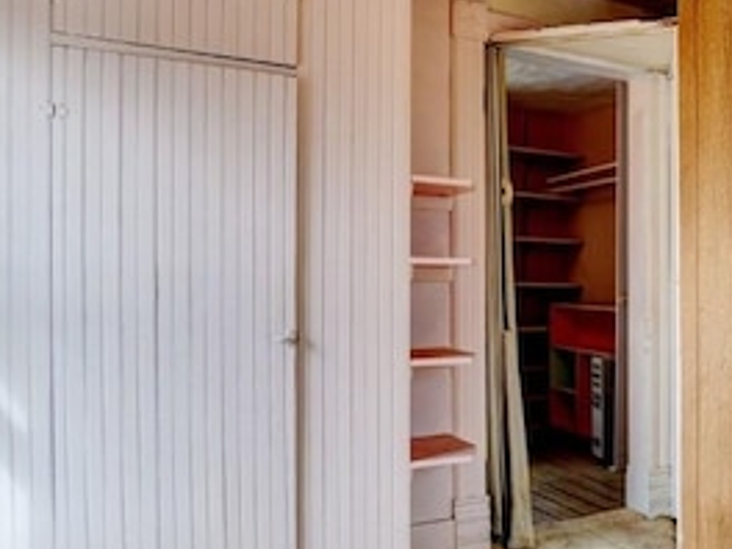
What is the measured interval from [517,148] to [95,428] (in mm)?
4250

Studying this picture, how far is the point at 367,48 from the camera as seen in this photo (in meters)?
3.02

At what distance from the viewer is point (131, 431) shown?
8.87ft

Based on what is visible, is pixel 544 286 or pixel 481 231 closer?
pixel 481 231

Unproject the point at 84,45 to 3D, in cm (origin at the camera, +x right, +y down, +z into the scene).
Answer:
(-80, -68, 272)

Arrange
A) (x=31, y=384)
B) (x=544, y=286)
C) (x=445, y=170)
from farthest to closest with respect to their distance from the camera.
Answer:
1. (x=544, y=286)
2. (x=445, y=170)
3. (x=31, y=384)

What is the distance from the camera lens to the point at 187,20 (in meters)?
2.82

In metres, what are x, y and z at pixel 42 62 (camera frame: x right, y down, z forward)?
(-0.91, -0.62, 2.70)

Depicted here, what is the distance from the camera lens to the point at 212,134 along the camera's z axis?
280 cm

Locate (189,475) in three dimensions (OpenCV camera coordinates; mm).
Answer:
(-535, 659, 2745)

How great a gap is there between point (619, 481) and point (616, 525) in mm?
908

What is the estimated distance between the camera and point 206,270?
9.12 ft

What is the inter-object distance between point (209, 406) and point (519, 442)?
4.92 ft

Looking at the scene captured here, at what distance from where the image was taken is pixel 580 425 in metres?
5.72

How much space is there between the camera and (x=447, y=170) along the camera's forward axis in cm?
353

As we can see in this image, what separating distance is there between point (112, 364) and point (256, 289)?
0.48 metres

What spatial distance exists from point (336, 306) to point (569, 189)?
12.2ft

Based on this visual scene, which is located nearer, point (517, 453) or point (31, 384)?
point (31, 384)

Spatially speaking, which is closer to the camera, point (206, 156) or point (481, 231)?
point (206, 156)

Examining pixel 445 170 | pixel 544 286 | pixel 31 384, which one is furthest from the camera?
pixel 544 286

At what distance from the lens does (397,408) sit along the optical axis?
301 centimetres

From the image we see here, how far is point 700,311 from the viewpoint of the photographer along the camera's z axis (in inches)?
113

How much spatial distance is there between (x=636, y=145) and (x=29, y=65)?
272 centimetres
